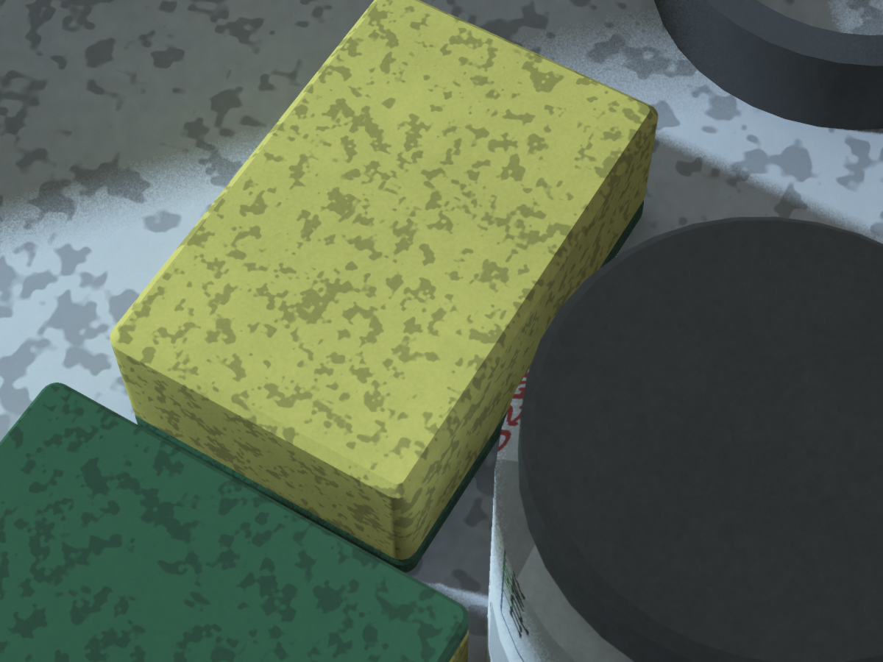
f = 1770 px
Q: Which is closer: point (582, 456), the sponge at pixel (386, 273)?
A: Between point (582, 456) and the sponge at pixel (386, 273), the one closer to the camera is point (582, 456).
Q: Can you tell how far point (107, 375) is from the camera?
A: Measured from the camera, point (107, 375) is 38.9 centimetres away.
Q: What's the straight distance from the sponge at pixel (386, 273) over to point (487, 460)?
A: Measured in 3D, the distance from the sponge at pixel (386, 273) to point (487, 460) is 5.0 centimetres.
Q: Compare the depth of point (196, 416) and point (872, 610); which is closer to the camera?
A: Of point (196, 416) and point (872, 610), the lower depth value goes to point (872, 610).
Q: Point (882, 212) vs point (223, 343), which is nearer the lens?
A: Between point (882, 212) and point (223, 343), the one closer to the camera is point (223, 343).
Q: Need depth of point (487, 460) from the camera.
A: Looking through the camera, point (487, 460) is about 37.8 centimetres away.
